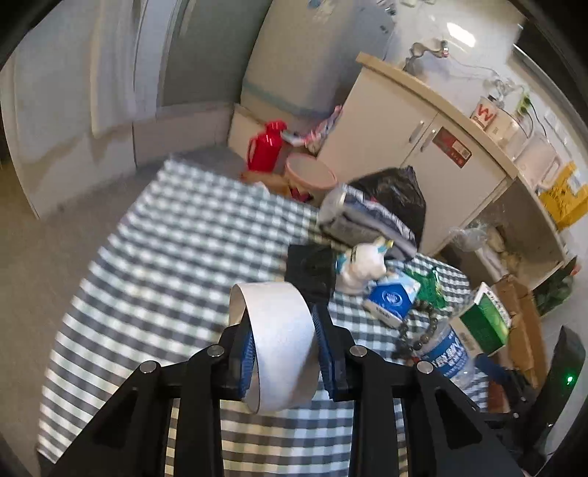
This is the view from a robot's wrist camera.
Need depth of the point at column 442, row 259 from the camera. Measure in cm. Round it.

101

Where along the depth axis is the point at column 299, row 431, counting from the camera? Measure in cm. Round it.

15

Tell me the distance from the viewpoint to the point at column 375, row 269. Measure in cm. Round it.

22

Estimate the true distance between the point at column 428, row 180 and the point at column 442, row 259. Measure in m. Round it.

0.54

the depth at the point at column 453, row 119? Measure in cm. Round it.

52

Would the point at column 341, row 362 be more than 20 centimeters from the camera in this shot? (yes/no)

no

